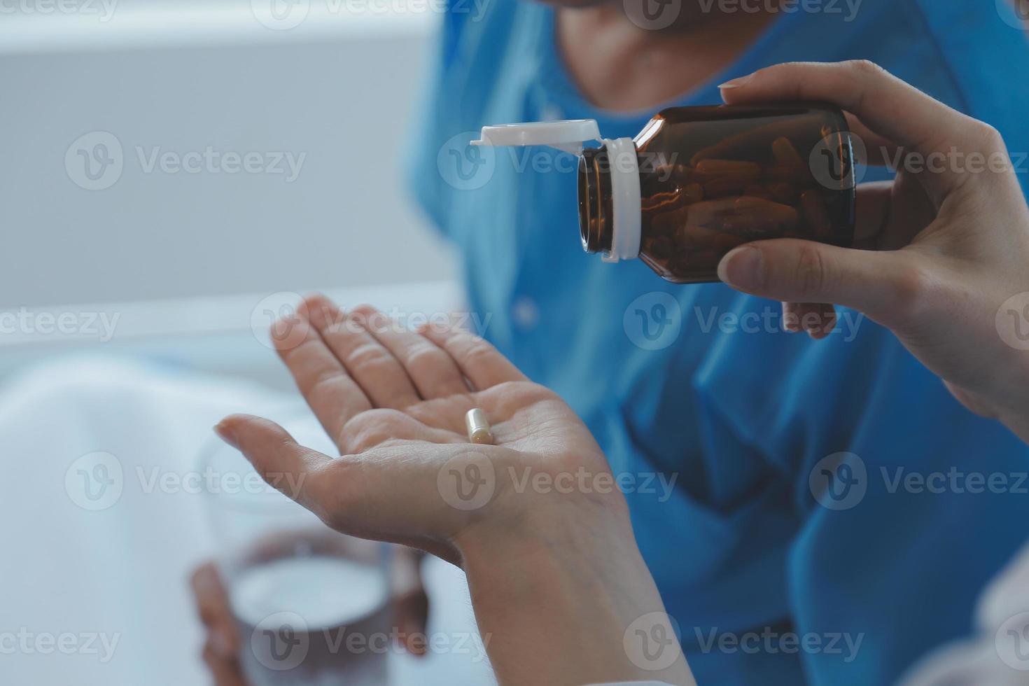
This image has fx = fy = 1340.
| the flip-top cap at [542, 134] estimated length (mm) | 39 |
| distance camera to the flip-top cap at [542, 134] (mm) | 407 |
